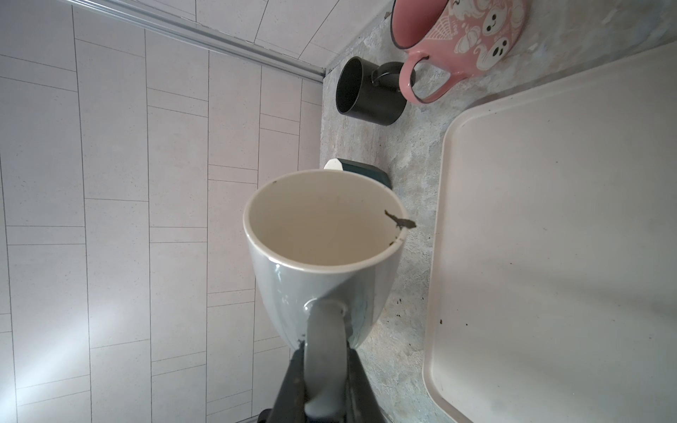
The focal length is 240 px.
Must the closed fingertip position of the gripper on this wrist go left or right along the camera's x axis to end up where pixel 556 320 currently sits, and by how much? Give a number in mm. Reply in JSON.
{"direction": "right", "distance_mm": 228}

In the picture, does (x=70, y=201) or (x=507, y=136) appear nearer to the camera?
(x=507, y=136)

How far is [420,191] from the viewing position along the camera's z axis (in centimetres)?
38.7

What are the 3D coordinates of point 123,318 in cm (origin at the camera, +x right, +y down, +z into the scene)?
(-51.6, 22.1, 59.7)

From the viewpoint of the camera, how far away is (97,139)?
21.34 inches

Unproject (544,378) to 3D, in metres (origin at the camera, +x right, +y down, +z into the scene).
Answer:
(0.224, 0.148, 0.244)

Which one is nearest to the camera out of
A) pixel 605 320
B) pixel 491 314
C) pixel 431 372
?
pixel 605 320

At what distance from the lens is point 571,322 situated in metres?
0.23

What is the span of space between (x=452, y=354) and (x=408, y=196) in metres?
0.23

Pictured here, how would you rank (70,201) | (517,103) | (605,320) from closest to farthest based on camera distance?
(605,320) < (517,103) < (70,201)

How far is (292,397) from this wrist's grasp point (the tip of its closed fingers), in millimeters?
29

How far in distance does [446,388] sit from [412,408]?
0.305 feet

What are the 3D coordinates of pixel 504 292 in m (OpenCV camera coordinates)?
(0.207, 0.074, 0.277)

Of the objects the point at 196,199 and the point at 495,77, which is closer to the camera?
the point at 495,77

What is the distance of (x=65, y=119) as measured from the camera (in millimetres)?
517

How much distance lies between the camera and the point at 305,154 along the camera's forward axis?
760 mm

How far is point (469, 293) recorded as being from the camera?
31.3 cm

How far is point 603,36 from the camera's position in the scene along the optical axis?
0.696 ft

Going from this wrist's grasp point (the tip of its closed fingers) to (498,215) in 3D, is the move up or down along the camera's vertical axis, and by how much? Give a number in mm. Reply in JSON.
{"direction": "up", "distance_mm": 60}

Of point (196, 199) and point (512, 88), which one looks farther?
point (196, 199)

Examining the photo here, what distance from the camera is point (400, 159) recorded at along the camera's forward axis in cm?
42.5

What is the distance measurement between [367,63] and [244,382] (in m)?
0.86

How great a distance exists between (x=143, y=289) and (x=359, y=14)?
0.79 meters

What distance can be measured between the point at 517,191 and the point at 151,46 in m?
0.79

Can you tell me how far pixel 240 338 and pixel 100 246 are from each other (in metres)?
0.42

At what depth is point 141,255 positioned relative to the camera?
1.969 feet

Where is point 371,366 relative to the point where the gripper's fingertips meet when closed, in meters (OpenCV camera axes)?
(0.090, 0.225, 0.397)
